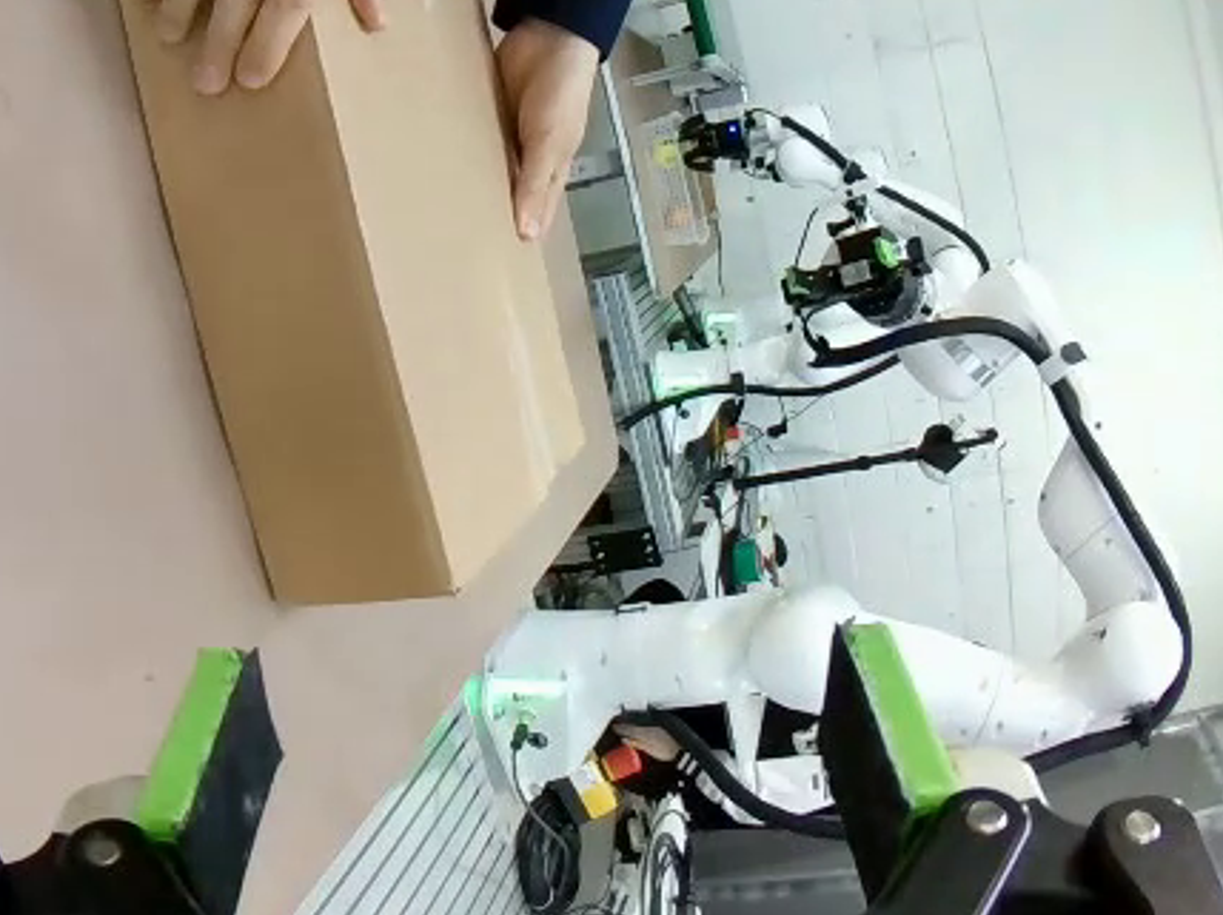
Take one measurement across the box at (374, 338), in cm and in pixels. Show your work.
Physical size ≈ 27.2 cm
Edges: (314, 10), (421, 593)
Apparent size = √((421 - 314)² + (593 - 10)²) = 593 px
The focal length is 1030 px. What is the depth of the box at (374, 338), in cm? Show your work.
Distance from the camera = focal length · physical size / apparent size = 1030 · 27.2 / 593 = 47.2 cm
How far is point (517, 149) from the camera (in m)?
0.66
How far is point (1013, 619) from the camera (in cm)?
329.9
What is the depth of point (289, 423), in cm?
48.0
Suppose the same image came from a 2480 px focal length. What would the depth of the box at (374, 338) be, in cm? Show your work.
Distance from the camera = focal length · physical size / apparent size = 2480 · 27.2 / 593 = 113.8 cm
